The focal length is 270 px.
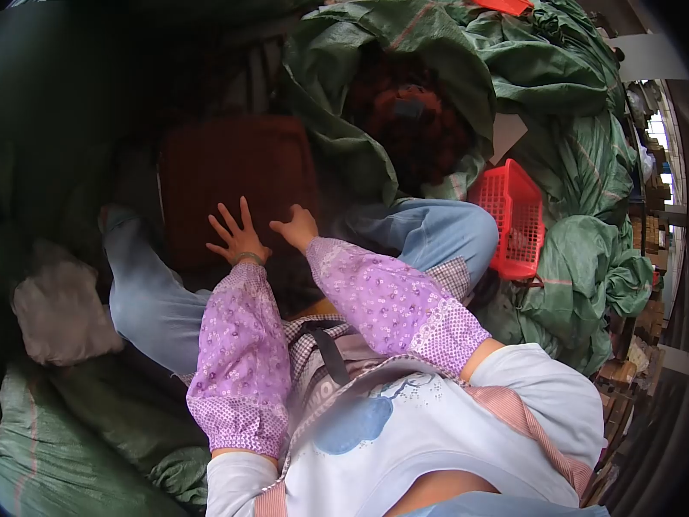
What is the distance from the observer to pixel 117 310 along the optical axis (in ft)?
0.814

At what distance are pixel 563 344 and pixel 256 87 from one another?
1.746 metres

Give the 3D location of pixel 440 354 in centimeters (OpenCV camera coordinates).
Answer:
(9.9, 9.7, 24.6)

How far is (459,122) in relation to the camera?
0.724m

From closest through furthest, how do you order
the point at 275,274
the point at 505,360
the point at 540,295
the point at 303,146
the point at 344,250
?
the point at 505,360
the point at 344,250
the point at 303,146
the point at 275,274
the point at 540,295

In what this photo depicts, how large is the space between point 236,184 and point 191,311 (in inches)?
10.37

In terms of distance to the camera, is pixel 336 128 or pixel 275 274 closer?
pixel 336 128

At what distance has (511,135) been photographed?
3.198 ft

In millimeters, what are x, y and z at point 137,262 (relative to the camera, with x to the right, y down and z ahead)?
(-339, 7, 339)

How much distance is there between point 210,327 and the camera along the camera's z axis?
309mm

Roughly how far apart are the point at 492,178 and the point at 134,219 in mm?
996

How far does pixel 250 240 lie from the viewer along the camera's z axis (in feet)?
1.506

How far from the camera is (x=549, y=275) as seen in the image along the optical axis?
914mm

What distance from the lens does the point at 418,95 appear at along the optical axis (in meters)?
0.545

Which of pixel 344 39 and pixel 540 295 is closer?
pixel 344 39

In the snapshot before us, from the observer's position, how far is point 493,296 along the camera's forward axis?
1.007 metres

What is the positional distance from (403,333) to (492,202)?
63.3cm

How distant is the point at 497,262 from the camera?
0.666 metres

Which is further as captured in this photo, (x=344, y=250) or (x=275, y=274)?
(x=275, y=274)

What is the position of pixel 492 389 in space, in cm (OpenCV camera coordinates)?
(12.6, 10.9, 17.8)

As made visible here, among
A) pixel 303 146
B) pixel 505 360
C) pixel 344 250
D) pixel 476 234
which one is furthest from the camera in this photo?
pixel 303 146

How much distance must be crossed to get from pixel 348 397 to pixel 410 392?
67 millimetres

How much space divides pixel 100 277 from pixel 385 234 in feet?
2.646
